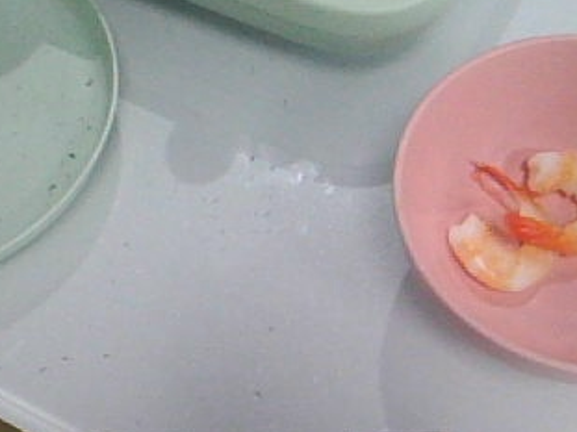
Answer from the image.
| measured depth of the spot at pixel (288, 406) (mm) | 341 |
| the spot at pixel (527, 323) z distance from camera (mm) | 347 |
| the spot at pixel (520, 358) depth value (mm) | 294 |
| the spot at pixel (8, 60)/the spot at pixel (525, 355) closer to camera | spot at pixel (525, 355) |
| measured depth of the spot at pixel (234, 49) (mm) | 424 |
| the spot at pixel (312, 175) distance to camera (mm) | 391 |
